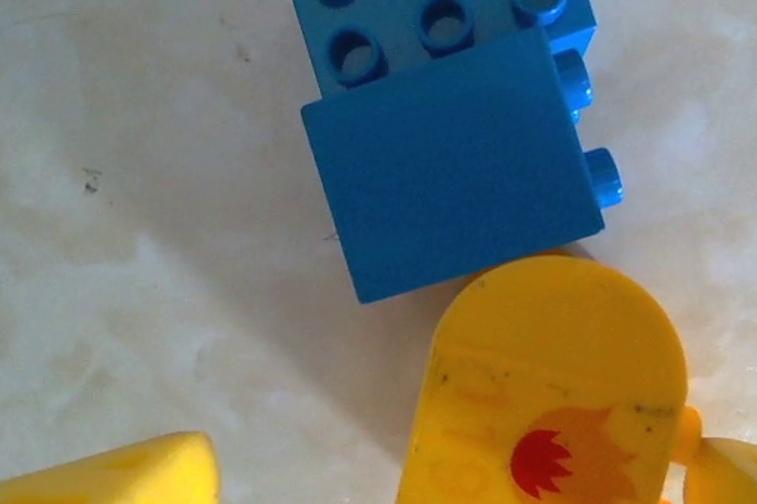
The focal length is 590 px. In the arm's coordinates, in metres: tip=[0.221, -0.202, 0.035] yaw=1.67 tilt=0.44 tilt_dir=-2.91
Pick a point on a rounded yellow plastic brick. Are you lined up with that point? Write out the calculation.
Rounded yellow plastic brick: at (538, 442)
Spot straight below the gripper: (451, 465)
Error right in the picture ≈ 0.013 m
Error up in the picture ≈ 0.006 m
Picture right, in the arm's axes = (cos(yaw), sin(yaw)) = (cos(1.67), sin(1.67)) = (-0.099, 0.995)
Picture up, in the arm's axes = (-sin(yaw), cos(yaw)) = (-0.995, -0.099)
Move = error right × picture right + error up × picture up = 0.013 × (-0.099, 0.995) + 0.006 × (-0.995, -0.099) = (-0.007, 0.012) m
New position = tip + move = (0.221, -0.202) + (-0.007, 0.012) = (0.214, -0.190) m
Length of the move = √((-0.007)² + 0.012²) = 0.014 m
Lined up (within 0.02 m)? 0.014 < 0.02, so yes
